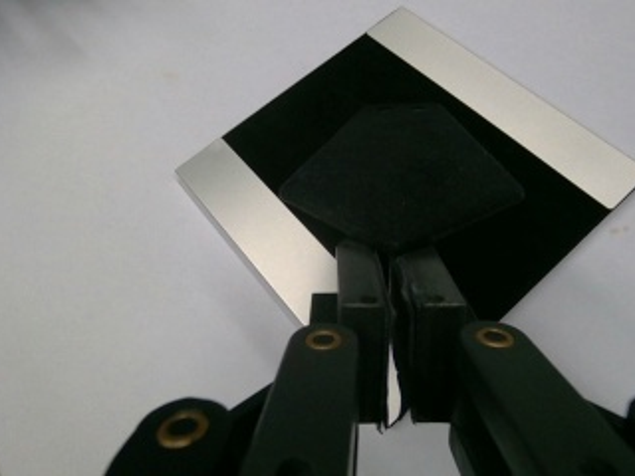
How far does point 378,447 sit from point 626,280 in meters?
0.122

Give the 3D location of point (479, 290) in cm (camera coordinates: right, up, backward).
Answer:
(6.8, -2.2, -17.6)

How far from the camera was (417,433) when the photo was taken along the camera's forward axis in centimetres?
16.0

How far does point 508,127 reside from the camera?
207 mm

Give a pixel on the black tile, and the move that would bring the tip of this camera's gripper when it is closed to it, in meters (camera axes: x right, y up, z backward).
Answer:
(580, 213), offset (0.100, 0.017, -0.071)

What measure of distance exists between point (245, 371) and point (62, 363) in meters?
0.083

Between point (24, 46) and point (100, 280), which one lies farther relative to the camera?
point (24, 46)

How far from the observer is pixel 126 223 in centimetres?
21.9

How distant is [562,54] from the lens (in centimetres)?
22.1

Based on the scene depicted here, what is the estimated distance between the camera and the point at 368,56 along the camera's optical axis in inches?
9.35

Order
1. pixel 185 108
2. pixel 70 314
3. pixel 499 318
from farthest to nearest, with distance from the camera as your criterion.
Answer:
pixel 185 108 > pixel 70 314 > pixel 499 318

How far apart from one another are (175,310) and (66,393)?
55mm

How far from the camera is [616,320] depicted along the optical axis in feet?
0.540

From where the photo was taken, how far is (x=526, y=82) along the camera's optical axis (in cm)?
21.7

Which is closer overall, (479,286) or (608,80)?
(479,286)

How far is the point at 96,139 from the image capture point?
245 millimetres

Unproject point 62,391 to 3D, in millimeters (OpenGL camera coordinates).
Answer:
(-108, -65, -189)

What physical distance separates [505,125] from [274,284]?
0.136 metres
